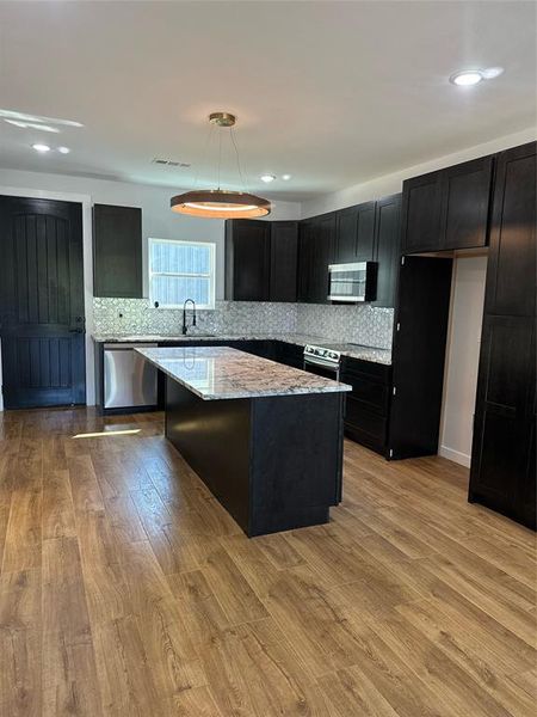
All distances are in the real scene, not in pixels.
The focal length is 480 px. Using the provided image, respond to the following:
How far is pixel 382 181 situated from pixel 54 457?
435cm

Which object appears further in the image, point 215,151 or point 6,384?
point 6,384

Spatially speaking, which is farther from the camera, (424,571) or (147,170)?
(147,170)

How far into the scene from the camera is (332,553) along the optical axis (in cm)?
281

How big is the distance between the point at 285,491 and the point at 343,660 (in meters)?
1.11

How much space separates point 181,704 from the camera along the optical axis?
68.7 inches

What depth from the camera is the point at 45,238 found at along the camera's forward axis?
5703 mm

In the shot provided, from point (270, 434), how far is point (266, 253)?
13.1ft

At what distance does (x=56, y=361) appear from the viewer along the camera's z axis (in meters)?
5.91

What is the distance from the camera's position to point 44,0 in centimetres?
217

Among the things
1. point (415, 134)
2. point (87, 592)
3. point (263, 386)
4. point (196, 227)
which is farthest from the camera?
point (196, 227)

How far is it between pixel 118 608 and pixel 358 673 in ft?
3.67

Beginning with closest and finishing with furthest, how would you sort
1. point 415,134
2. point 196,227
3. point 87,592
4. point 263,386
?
point 87,592
point 263,386
point 415,134
point 196,227

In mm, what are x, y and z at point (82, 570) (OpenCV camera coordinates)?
(-987, 1127, 2559)

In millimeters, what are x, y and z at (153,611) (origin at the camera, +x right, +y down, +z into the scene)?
(-539, 1181, 2252)

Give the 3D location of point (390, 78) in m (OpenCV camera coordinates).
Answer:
(0.73, -1.66, 2.85)

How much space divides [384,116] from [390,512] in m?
2.81

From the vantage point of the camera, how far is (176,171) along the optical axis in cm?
523

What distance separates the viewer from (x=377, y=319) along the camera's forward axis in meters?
5.38

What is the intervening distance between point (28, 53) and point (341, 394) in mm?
2660

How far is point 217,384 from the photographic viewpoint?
2873 millimetres

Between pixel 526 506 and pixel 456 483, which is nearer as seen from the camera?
pixel 526 506

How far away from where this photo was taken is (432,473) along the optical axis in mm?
4156
